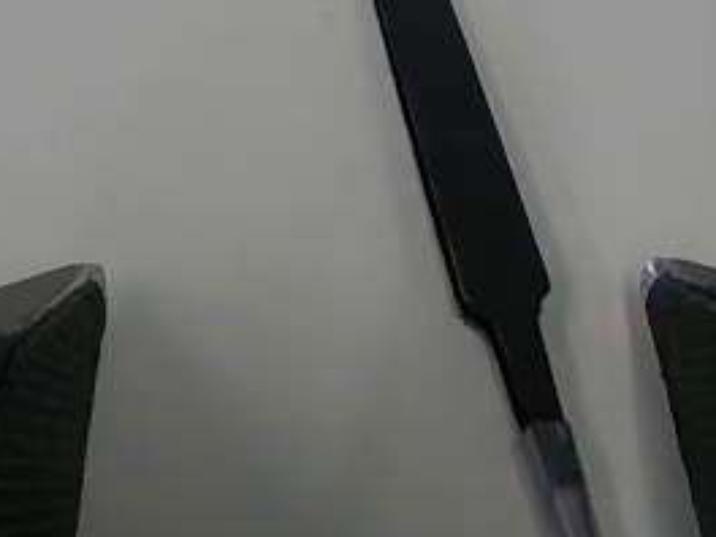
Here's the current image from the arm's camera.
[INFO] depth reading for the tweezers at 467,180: 105 mm.
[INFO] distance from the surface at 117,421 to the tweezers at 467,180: 40 mm.
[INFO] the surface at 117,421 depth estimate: 91 mm.
